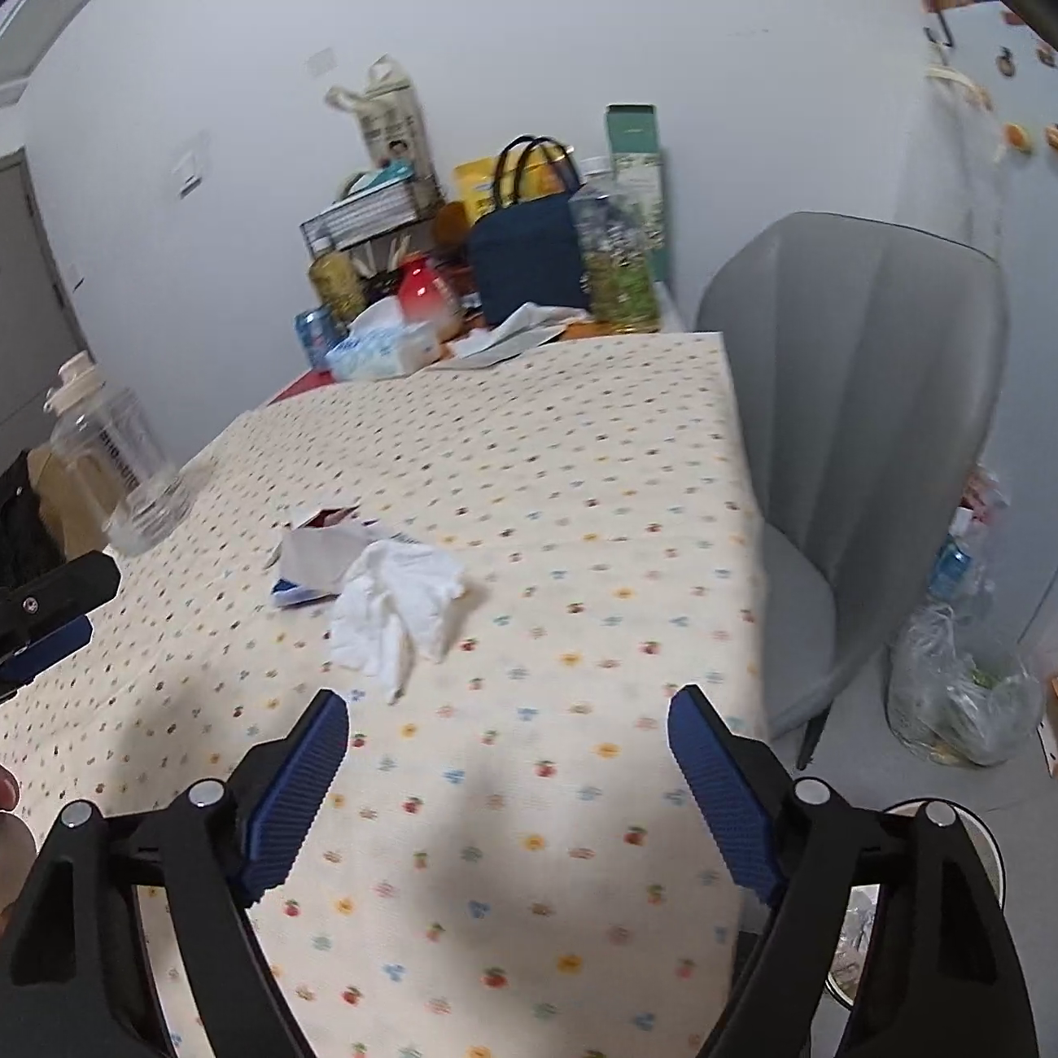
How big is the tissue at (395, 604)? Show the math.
Real size: about 7.7 cm
Opposite edges: (371, 683), (415, 542)
Size in pixels = sqrt((415 - 371)^2 + (683 - 542)^2) = 148 px
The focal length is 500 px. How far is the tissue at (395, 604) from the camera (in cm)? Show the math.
Depth = focal length * real size / size in pixels = 500 * 7.7 / 148 = 26.0 cm
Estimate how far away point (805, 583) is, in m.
0.578
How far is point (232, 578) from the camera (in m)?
0.352
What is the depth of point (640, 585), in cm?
25.1
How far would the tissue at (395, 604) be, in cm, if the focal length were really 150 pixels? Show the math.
Depth = focal length * real size / size in pixels = 150 * 7.7 / 148 = 7.8 cm
